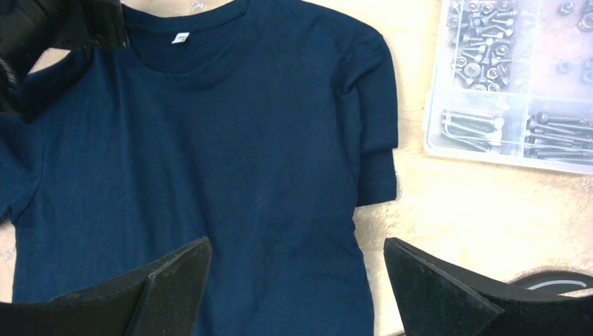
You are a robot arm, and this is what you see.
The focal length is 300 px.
Check the distance from my fingertips to the T-shirt @ column 210, row 140. 214mm
How far are the gripper fingertips from the small white label @ column 181, row 37? 311mm
